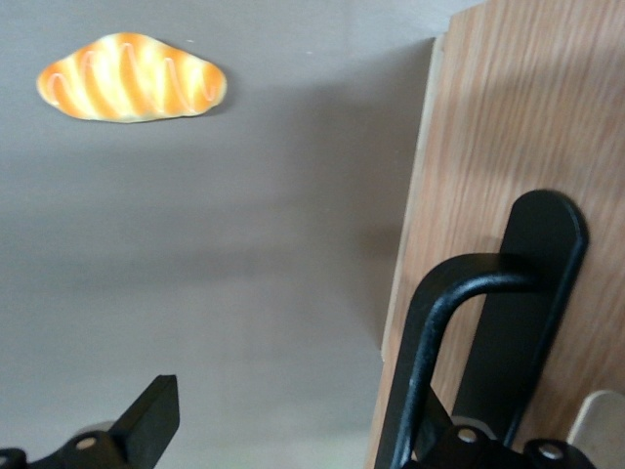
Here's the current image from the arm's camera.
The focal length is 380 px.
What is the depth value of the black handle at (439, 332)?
About 4.8 in from the camera.
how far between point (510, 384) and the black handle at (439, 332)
It comes to 1.8 in.
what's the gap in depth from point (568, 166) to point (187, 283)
Roughly 10.1 in.
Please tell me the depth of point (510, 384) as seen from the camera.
The camera is 5.5 in from point (510, 384).
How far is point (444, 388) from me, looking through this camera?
Looks like 7.4 in.
